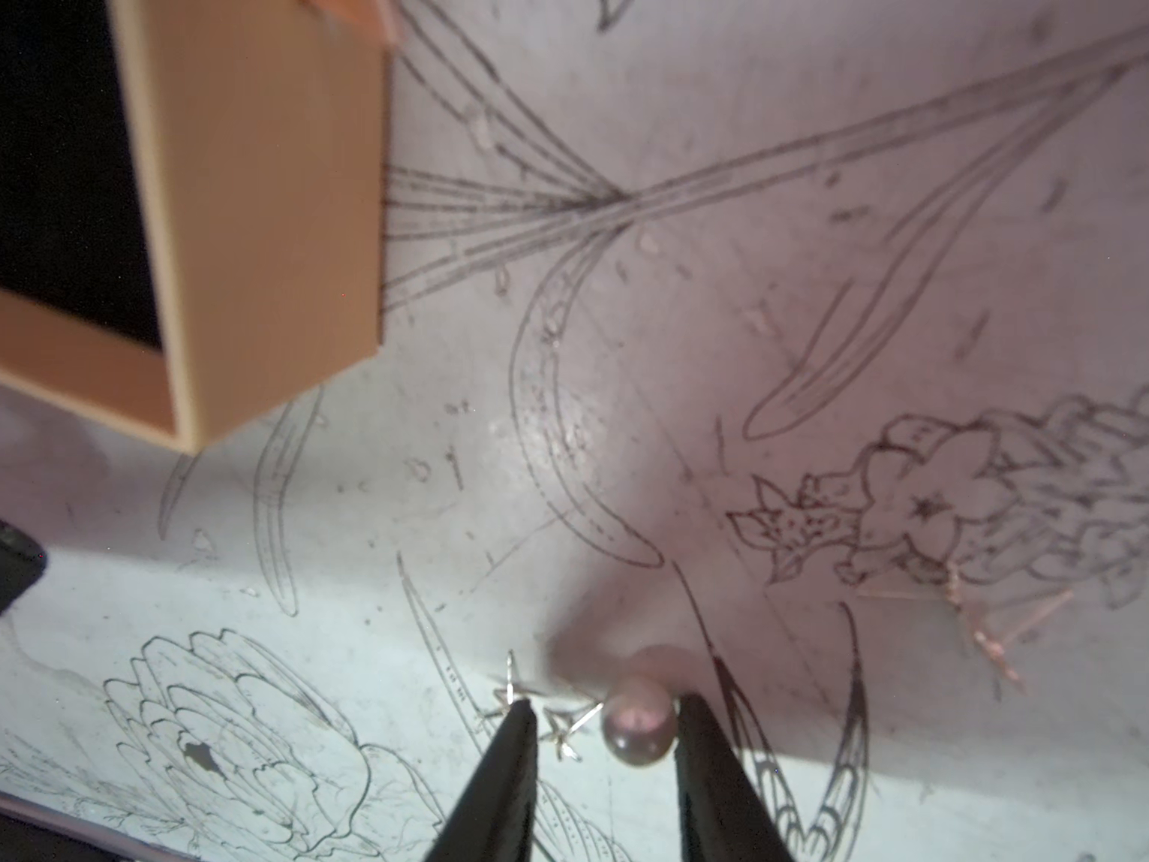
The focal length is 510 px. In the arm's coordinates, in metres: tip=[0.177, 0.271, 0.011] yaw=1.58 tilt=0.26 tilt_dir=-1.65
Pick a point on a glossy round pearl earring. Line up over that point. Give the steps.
Glossy round pearl earring: pixel (640, 718)
Going straight down, the gripper lands at: (608, 730)
Error right in the picture ≈ 0.006 m
Error up in the picture ≈ 0.004 m
Picture right, in the arm's axes = (cos(yaw), sin(yaw)) = (cos(1.58), sin(1.58)) = (-0.009, 1.000)
Picture up, in the arm's axes = (-sin(yaw), cos(yaw)) = (-1.000, -0.009)
Move = error right * picture right + error up * picture up = 0.006 * (-0.009, 1.000) + 0.004 * (-1.000, -0.009) = (-0.004, 0.006) m
Goal = tip + move = (0.177, 0.271) + (-0.004, 0.006) = (0.173, 0.277) m
Distance to move = sqrt((-0.004)^2 + 0.006^2) = 0.007 m
Lined up already (within 0.02 m)? 0.007 < 0.02, so yes
